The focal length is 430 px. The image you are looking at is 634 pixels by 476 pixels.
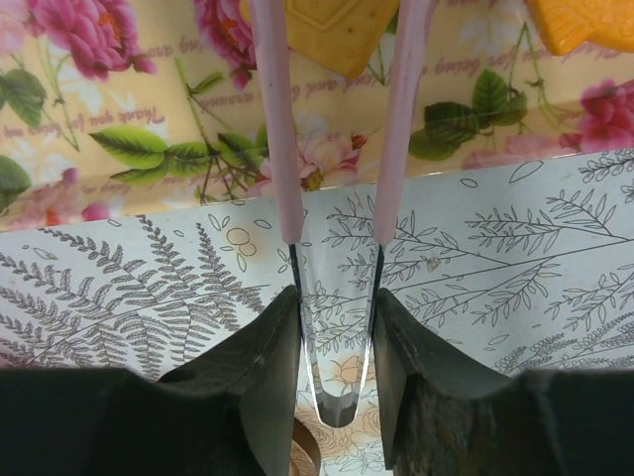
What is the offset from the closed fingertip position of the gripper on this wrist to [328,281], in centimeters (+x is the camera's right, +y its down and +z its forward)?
(-0.3, -0.3, 2.1)

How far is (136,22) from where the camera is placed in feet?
0.410

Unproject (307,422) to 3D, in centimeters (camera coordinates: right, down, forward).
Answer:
(-0.5, 9.6, 22.1)

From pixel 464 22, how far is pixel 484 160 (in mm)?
37

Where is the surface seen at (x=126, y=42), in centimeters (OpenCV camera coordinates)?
(-5.6, -5.7, 12.8)

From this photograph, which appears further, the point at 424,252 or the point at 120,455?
the point at 424,252

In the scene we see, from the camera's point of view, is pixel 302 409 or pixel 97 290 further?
pixel 302 409

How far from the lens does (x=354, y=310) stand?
177 mm

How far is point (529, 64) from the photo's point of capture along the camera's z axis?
0.116m

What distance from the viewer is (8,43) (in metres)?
0.134

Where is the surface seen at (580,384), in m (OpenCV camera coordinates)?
(0.021, 0.011, 0.032)

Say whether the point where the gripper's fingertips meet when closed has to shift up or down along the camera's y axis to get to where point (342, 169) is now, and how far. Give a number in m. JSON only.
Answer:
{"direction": "up", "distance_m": 0.041}

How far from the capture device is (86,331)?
0.206m

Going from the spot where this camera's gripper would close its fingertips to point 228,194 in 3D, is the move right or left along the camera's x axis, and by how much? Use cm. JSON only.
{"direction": "left", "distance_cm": 3.5}

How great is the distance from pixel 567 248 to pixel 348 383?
11.2cm

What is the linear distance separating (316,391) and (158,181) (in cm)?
12.1

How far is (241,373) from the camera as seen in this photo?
0.075 meters

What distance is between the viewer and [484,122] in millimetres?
124

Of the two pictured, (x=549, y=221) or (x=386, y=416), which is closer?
(x=386, y=416)

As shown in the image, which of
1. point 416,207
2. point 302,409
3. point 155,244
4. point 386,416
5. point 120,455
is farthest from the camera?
point 302,409

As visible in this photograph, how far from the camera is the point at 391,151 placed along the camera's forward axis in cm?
10.4

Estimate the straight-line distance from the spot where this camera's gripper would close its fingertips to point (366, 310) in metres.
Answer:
0.032

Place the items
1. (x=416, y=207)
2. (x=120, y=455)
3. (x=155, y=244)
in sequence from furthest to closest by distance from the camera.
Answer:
(x=155, y=244), (x=416, y=207), (x=120, y=455)

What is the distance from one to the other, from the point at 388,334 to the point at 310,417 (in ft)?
0.458

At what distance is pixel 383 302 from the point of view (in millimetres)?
122

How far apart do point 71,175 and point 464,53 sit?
138 millimetres

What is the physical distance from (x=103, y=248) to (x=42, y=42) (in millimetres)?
77
